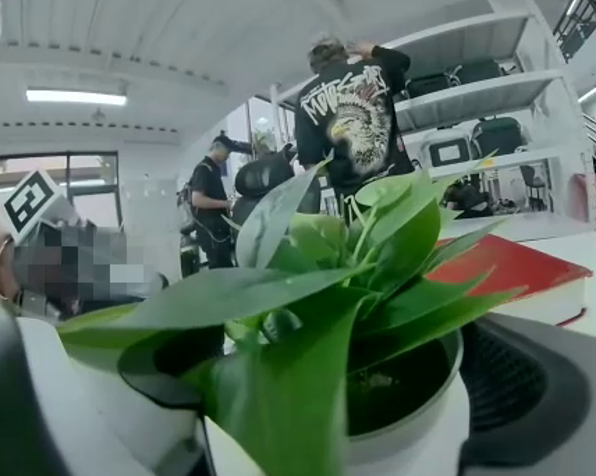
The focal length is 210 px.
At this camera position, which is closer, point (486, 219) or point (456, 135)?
point (456, 135)

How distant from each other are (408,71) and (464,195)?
1.546m

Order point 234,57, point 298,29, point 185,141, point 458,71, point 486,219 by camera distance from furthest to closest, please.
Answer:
1. point 185,141
2. point 234,57
3. point 298,29
4. point 486,219
5. point 458,71

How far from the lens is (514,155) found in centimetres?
65.3

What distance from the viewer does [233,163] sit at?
5.187 metres

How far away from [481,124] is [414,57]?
0.674m

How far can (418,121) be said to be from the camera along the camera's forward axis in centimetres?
121.9

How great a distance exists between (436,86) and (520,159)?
26.10 inches

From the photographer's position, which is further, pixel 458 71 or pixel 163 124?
pixel 163 124

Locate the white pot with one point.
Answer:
[410,468]

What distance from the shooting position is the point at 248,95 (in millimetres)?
2837

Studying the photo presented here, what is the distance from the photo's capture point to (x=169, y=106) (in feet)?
9.312

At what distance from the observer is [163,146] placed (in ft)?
12.458

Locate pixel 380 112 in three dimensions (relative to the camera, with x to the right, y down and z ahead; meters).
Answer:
(0.311, -0.489, 0.681)

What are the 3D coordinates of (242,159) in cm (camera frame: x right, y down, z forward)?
(-154.1, -208.4, 547.5)

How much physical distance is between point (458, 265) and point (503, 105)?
1602 millimetres

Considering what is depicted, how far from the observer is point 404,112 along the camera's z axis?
3.316ft

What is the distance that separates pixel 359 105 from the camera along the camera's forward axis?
67.3cm
